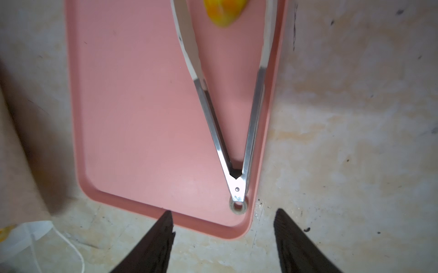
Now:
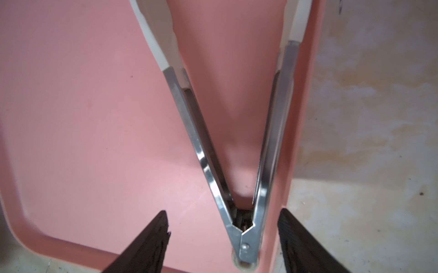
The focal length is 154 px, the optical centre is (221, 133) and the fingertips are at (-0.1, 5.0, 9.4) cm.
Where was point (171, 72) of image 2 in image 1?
[198, 81]
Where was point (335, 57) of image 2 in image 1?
[292, 74]
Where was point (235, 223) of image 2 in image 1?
[231, 174]
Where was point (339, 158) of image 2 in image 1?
[296, 136]
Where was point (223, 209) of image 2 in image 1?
[223, 163]
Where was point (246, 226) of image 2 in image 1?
[238, 176]
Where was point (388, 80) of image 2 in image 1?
[323, 88]
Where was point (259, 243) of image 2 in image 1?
[246, 190]
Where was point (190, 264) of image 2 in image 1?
[199, 211]
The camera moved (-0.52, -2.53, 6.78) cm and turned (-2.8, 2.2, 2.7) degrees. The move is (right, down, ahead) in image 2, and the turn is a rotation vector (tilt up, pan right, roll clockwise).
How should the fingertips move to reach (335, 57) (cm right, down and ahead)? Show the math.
In image 1: (292, 74)
Lens distortion: small
Corrected for the turn = (292, 74) rotated by (2.8, -2.2, -2.7) degrees = (283, 63)
Disparity in x = 283 - 335 = -52 px
Pixels from centre = 283 - 221 = 62 px
Depth = (focal length · move right - pixels from centre · move ahead) / disparity = (154 · (-0.52) - 62 · 6.78) / (-52) = (-80.08 - 420.36) / (-52) = -500.44 / (-52) = 9.6 cm
Right of the camera ≈ 7.1 cm
Down from the camera ≈ -4.5 cm
From the fingertips = (right, down, depth) - fingertips = (7.1, -4.5, 9.6) - (-0.1, 5.0, 9.4) = (7.2, -9.5, 0.2) cm
Would closing now pinch that exact spot? no
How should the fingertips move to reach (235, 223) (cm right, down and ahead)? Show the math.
In image 1: (231, 174)
Lens distortion: small
Corrected for the turn = (231, 174) rotated by (2.8, -2.2, -2.7) degrees = (227, 166)
Disparity in y = 166 - 223 = -57 px
Pixels from centre = 166 - 133 = 33 px
Depth = (focal length · move down - pixels from centre · move ahead) / disparity = (154 · (-2.53) - 33 · 6.78) / (-57) = (-389.62 - 223.74) / (-57) = -613.36 / (-57) = 10.8 cm
Right of the camera ≈ 0.9 cm
Down from the camera ≈ 6.0 cm
From the fingertips = (right, down, depth) - fingertips = (0.9, 6.0, 10.8) - (-0.1, 5.0, 9.4) = (1.0, 1.0, 1.4) cm
Would closing now pinch that exact spot? maybe
